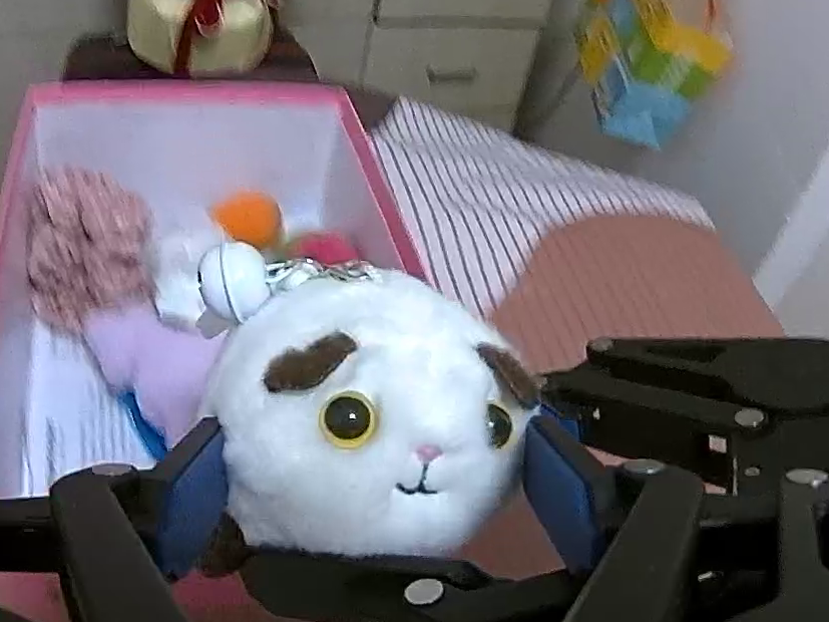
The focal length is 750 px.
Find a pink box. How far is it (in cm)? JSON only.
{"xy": [177, 140], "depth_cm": 46.2}
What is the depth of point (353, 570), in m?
0.132
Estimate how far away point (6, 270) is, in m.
0.326
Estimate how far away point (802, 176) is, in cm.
80.4
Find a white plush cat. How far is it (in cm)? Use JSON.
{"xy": [373, 412], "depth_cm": 13.5}
